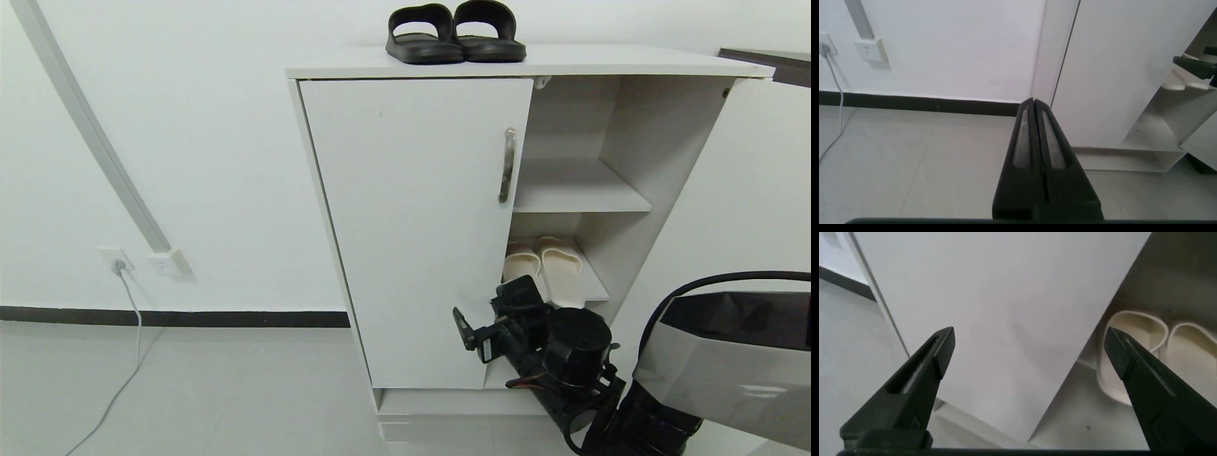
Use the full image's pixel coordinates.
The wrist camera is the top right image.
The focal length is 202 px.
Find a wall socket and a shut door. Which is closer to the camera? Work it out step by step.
Wall socket: pixel (867, 50), depth ≈ 71.3 cm
Shut door: pixel (1130, 62), depth ≈ 48.8 cm
Compare the depths: 48.8 < 71.3
Closer to the camera: shut door
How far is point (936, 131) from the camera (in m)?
0.856
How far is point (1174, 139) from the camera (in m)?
0.774
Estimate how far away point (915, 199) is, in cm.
66.0
